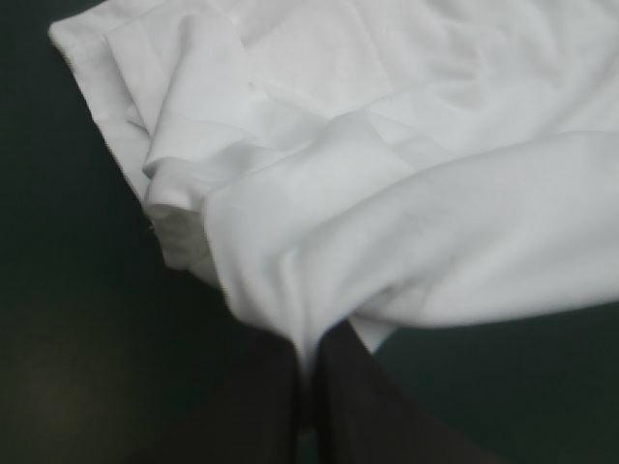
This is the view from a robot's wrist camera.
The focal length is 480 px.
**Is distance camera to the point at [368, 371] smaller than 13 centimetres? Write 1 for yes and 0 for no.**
1

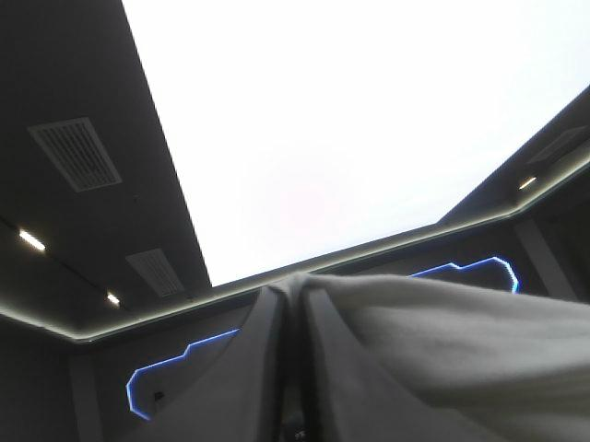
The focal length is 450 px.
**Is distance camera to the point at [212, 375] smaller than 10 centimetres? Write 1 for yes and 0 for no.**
1

